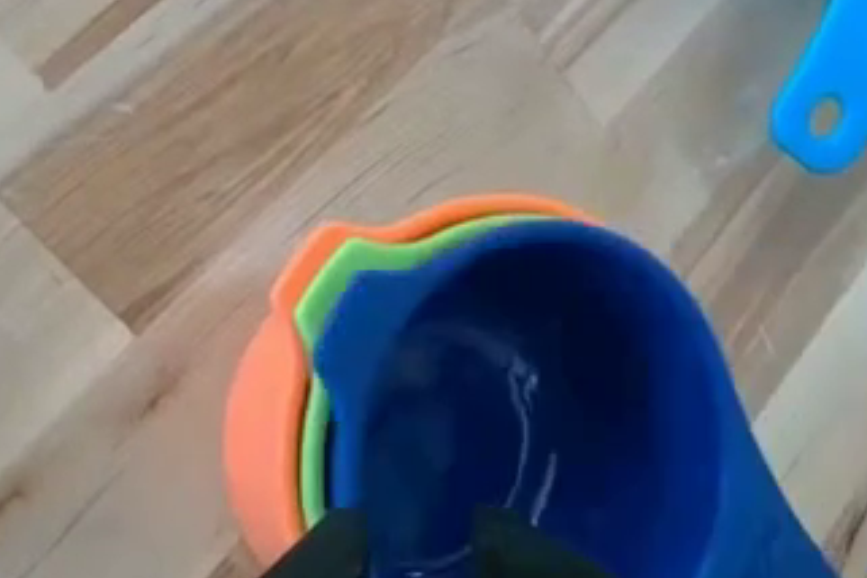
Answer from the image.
(1) If you scanned the image starting at its left edge, which would you reach last, the green cup seen at 317,301 or the purple cup seen at 565,417?
Solution: the purple cup
(2) To slide the purple cup seen at 565,417 toward the green cup seen at 317,301, which way do I push it, right or left, from the camera's view?
Solution: left
(3) Treated as a south-up map, would the green cup seen at 317,301 lie to the north of the purple cup seen at 565,417?
Solution: no
